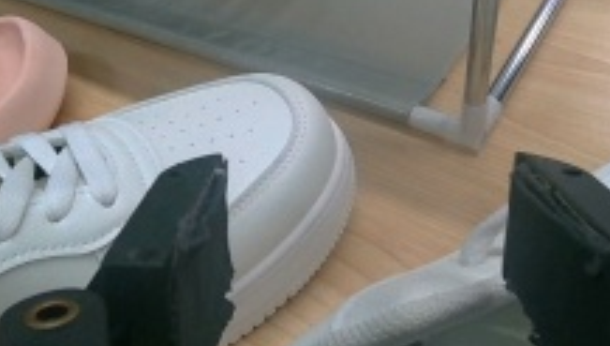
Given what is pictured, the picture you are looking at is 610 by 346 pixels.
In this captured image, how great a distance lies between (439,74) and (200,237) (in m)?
0.250

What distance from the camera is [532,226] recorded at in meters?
0.088

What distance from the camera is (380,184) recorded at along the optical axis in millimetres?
272

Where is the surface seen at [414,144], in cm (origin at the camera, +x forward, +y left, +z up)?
(28.5, -5.1, 1.3)

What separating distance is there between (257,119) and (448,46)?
147 mm

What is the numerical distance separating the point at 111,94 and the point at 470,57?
0.649 ft

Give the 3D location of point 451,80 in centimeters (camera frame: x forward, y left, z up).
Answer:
(30.8, -7.4, 4.7)

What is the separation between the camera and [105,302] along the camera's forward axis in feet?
0.233

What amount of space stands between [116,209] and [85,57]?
209 millimetres

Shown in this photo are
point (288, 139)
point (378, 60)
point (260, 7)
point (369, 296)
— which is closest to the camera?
point (369, 296)

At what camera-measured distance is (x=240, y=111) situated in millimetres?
228

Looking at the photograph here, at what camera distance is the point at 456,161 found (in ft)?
0.901

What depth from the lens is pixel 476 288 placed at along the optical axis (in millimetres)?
110

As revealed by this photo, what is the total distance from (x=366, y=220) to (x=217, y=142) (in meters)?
0.077

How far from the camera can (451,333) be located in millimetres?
155

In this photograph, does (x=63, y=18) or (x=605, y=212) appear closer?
(x=605, y=212)

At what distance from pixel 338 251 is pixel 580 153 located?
4.65 inches

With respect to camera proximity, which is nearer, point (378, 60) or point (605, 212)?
point (605, 212)

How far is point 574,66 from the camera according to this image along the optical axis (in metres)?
0.307

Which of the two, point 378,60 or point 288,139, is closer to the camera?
point 288,139

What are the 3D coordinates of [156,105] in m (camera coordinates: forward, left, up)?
(0.235, 0.057, 0.026)

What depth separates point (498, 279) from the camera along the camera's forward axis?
0.107 metres

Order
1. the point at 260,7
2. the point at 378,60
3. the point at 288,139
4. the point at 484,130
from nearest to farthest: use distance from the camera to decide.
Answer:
the point at 288,139 → the point at 484,130 → the point at 378,60 → the point at 260,7
